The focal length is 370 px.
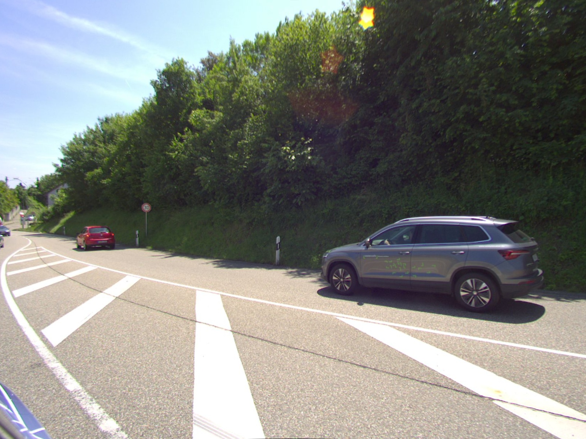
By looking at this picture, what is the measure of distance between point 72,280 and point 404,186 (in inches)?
455

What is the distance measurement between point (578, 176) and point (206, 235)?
54.1 feet

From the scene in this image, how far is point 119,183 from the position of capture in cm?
3338

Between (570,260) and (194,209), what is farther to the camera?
(194,209)

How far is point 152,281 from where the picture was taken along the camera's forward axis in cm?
1075

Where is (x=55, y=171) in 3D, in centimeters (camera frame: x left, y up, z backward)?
(3442, 680, -5329)

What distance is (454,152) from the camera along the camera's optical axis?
1288 cm

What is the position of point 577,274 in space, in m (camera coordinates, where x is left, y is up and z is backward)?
(-4.13, -0.77, -5.26)

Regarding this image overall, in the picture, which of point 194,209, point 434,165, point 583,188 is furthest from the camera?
point 194,209

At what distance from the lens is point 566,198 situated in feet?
31.0

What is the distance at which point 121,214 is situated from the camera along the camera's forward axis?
38174 mm

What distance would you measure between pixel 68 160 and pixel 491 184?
58.7 metres

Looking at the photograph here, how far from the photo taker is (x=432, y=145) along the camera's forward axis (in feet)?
42.6

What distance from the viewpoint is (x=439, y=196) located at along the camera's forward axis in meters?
11.8

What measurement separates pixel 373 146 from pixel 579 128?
6273mm

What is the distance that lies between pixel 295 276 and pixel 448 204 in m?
5.30

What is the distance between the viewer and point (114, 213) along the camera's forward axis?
1571 inches

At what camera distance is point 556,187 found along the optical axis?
9.67 meters

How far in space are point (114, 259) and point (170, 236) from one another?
19.2ft

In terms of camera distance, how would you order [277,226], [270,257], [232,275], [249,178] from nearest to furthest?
[232,275]
[270,257]
[277,226]
[249,178]

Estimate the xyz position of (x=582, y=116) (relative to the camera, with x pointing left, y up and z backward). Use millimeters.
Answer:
(-8120, 2810, -10148)

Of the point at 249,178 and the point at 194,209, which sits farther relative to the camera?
the point at 194,209

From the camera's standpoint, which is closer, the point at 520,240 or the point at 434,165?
the point at 520,240
